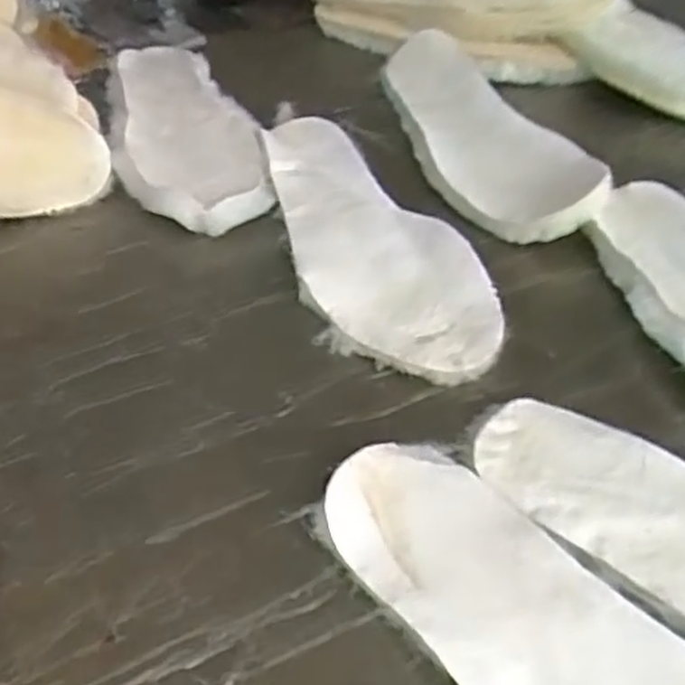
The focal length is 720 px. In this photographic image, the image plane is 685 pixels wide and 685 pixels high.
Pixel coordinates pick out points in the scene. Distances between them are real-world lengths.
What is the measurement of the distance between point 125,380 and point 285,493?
12.0 cm

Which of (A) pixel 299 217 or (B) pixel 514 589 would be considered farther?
(A) pixel 299 217

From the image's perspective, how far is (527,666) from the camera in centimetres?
25.0

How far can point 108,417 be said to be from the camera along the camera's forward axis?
0.373 metres

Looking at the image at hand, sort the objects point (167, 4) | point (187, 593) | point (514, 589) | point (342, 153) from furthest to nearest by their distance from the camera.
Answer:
point (167, 4) → point (342, 153) → point (187, 593) → point (514, 589)

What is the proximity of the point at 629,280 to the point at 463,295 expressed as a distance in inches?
3.59

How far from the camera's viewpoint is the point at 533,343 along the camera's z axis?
1.263 ft

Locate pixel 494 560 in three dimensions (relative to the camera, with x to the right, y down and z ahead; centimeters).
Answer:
(5.9, 8.4, 27.8)

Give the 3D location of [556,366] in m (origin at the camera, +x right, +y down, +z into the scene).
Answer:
(0.111, 0.012, 0.374)

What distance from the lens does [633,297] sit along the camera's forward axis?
38.5 cm

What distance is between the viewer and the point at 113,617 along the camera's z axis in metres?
0.292

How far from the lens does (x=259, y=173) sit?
0.500 m

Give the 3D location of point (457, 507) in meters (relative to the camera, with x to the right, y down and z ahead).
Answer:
(0.048, 0.068, 0.299)

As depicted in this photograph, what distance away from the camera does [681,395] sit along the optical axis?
0.342 metres

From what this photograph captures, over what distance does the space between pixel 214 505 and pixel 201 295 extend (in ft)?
0.497

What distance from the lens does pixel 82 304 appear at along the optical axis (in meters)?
0.440

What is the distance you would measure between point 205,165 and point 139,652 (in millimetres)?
328

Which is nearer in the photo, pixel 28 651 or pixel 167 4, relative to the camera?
pixel 28 651

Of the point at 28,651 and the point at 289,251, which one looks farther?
the point at 289,251

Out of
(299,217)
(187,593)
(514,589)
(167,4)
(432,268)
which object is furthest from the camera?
(167,4)

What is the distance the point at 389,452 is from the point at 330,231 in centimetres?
17.2

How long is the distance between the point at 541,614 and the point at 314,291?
216 mm

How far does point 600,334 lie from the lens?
0.388 meters
